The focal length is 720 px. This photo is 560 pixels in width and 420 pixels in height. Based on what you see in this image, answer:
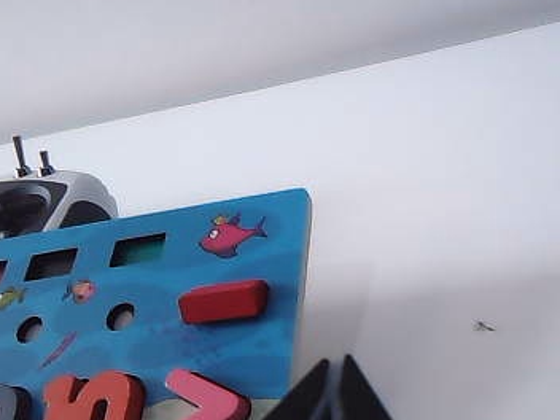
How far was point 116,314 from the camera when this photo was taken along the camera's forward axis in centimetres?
31.8

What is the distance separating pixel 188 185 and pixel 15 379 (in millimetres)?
238

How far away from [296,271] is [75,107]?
467 mm

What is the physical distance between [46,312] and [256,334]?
4.06 inches

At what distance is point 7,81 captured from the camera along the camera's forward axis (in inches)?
27.49

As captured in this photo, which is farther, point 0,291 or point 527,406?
point 0,291

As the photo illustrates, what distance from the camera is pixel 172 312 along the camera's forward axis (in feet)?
0.990

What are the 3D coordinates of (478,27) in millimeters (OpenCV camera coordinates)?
(159, -147, 576)

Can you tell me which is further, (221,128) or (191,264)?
(221,128)

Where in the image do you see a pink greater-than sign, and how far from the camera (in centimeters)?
(198, 414), 26.1 centimeters

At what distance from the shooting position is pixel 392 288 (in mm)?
346

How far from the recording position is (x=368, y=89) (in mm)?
550

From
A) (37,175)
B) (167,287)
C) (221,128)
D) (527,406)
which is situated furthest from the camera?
(221,128)

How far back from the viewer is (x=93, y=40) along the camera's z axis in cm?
65.6

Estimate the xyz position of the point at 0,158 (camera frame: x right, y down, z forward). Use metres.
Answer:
(-0.255, -0.046, 0.717)

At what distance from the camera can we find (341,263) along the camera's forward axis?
38.0 cm

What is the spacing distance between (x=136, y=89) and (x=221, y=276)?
410mm

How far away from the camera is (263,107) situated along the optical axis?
595 millimetres
